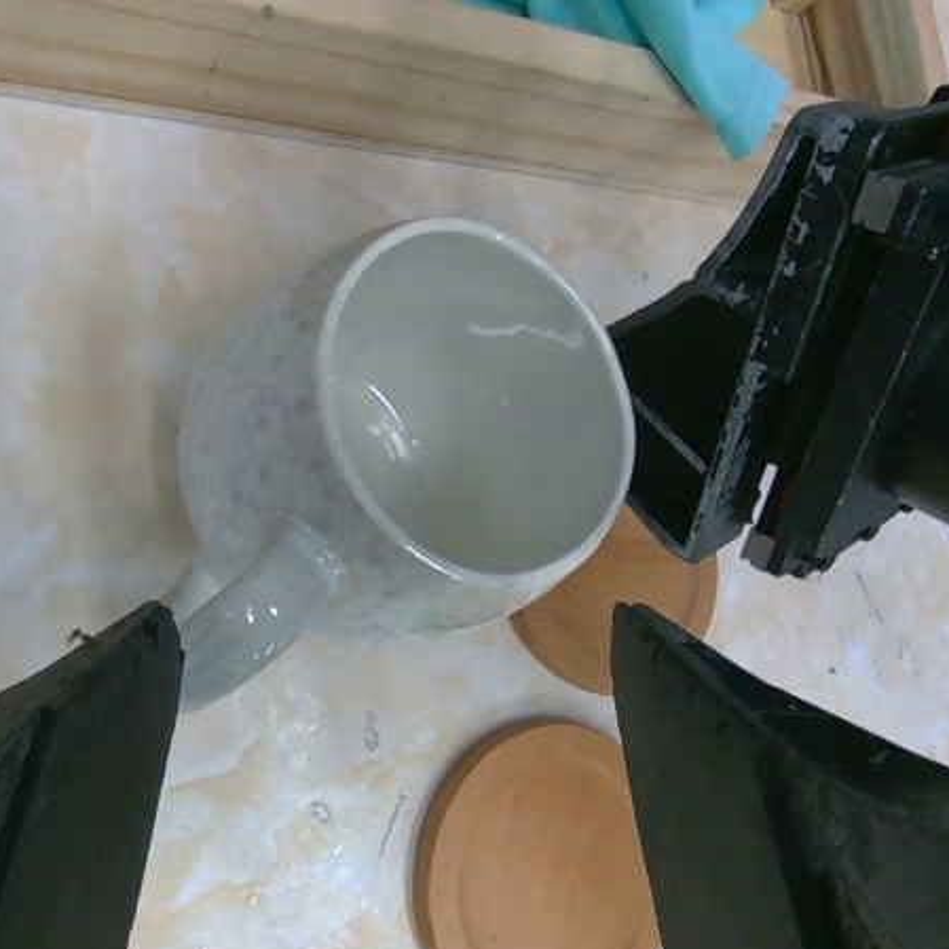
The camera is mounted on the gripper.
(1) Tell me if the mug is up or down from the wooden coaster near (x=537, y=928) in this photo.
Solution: up
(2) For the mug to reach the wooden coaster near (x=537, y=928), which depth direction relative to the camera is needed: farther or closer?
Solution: farther
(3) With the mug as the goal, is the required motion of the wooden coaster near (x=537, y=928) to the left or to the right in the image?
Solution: left
